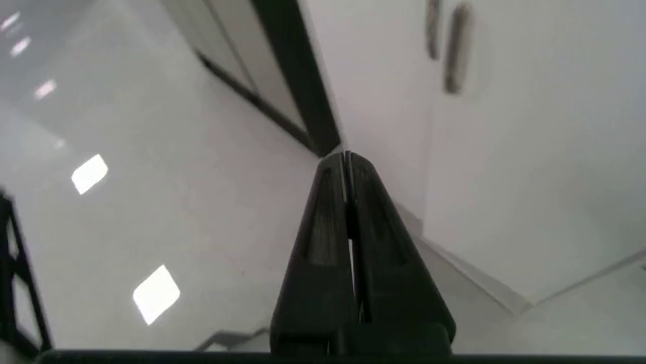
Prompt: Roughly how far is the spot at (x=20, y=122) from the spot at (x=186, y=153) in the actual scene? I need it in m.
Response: approximately 1.10 m

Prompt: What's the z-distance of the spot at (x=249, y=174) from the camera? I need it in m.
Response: approximately 1.22 m

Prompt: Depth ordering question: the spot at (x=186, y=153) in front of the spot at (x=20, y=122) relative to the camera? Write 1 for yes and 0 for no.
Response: 1

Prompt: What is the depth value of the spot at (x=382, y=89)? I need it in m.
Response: approximately 0.55 m

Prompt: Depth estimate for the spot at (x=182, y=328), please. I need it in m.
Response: approximately 1.02 m

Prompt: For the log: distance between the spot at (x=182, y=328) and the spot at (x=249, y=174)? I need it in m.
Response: approximately 0.55 m

